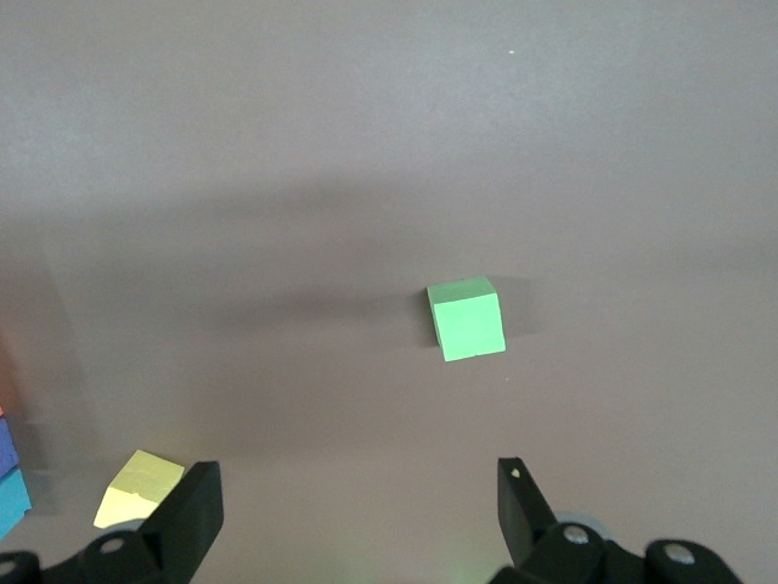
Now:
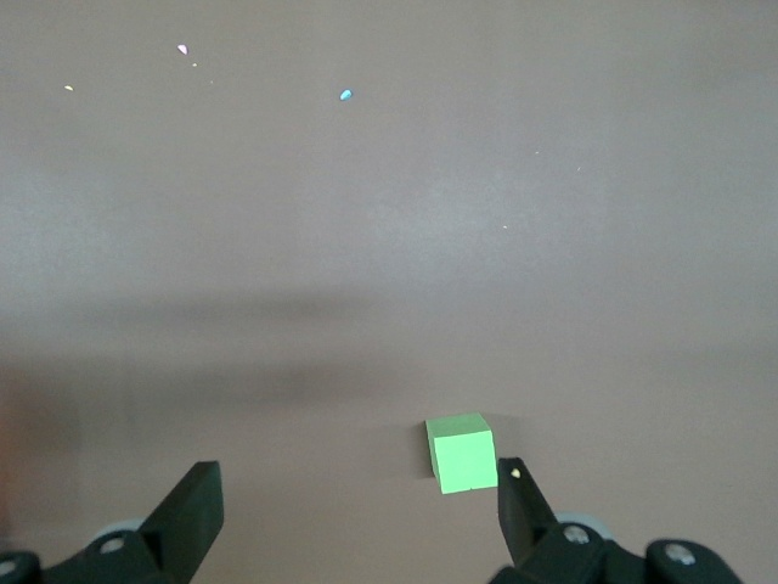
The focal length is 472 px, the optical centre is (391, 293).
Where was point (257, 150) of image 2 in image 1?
out of view
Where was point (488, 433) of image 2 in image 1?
[493, 296]
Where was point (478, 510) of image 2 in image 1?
[482, 377]
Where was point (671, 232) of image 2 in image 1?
[724, 47]
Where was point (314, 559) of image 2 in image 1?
[321, 427]
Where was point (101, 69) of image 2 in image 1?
out of view
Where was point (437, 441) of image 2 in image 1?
[439, 307]
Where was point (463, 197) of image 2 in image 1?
[462, 17]
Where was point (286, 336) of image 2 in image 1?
[267, 202]
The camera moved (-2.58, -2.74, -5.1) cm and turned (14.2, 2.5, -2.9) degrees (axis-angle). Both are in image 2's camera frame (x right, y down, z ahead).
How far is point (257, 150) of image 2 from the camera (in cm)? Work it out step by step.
Same point in image 1: out of view, so can't triangulate
Depth ≈ 49.8 cm
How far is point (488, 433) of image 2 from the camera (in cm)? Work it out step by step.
Same point in image 1: (493, 296)
Lens distortion: small
Corrected for the turn = (493, 296) rotated by (-14.2, -2.5, 2.9) degrees = (471, 420)
Parallax in x = 471 - 488 = -17 px
Pixels from centre = 471 - 391 = 80 px
Depth = (focal length * move right - pixels from centre * move ahead) / parallax = (472 * (-2.58) - 80 * (-5.1)) / (-17) = (-1217.76 - (-408)) / (-17) = -809.76 / (-17) = 47.6 cm
